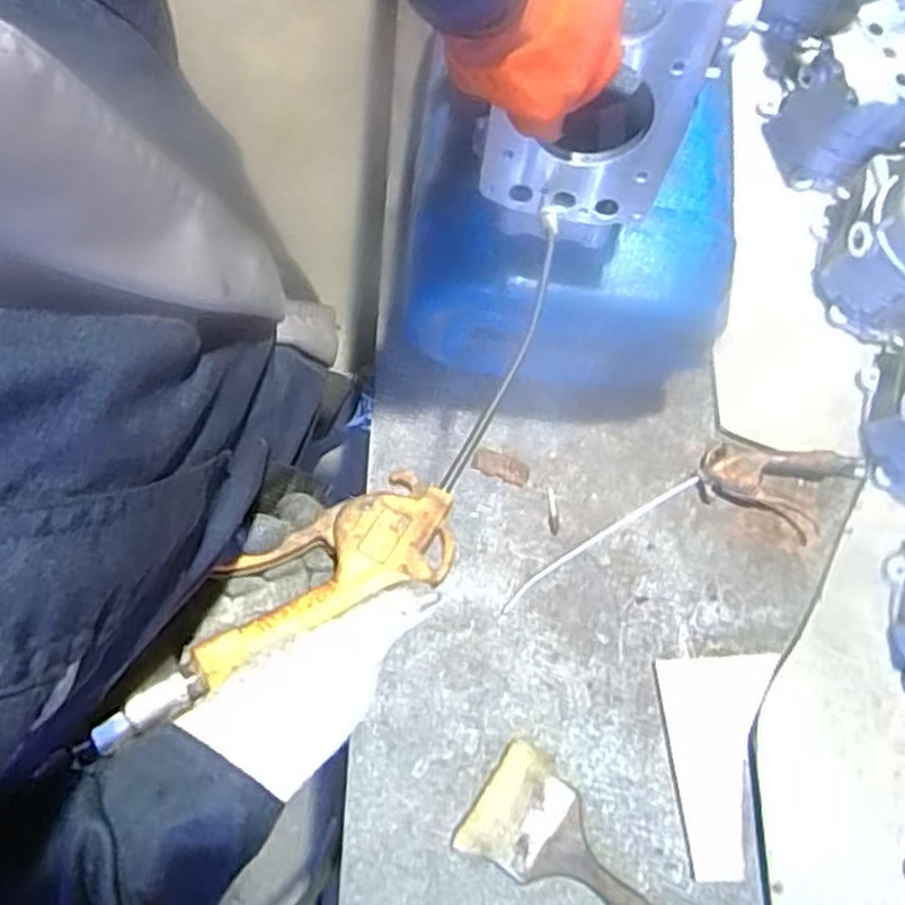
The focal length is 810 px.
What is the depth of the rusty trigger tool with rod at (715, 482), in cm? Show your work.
Edge pixels: (502, 612), (864, 469)
Physical size ≈ 39.0 cm
Size in pixels = √((864 - 502)² + (612 - 469)²) = 389 px
Distance from the camera = focal length × physical size / size in pixels = 810 × 39.0 / 389 = 81.2 cm
